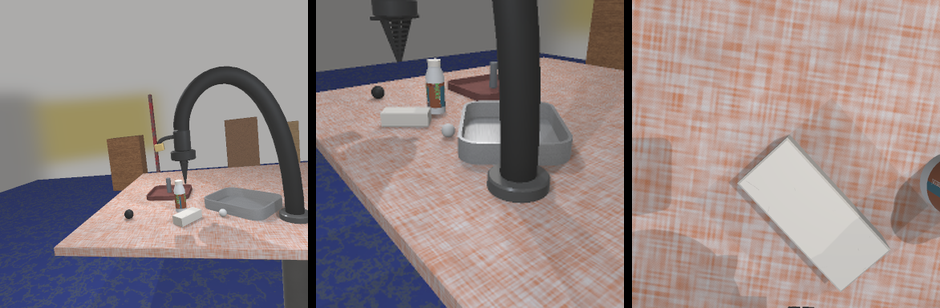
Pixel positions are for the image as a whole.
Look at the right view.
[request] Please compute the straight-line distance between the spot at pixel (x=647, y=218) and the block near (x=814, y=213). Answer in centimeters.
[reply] 12.9 centimetres
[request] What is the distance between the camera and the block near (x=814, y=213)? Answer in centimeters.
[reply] 22.7 centimetres
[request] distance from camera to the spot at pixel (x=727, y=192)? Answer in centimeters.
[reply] 26.1 centimetres
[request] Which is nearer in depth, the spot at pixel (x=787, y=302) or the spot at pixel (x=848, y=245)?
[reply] The spot at pixel (x=848, y=245)
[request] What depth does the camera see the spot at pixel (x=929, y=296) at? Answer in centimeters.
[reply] 26.2 centimetres
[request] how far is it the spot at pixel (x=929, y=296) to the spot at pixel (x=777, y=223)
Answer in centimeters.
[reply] 13.4 centimetres
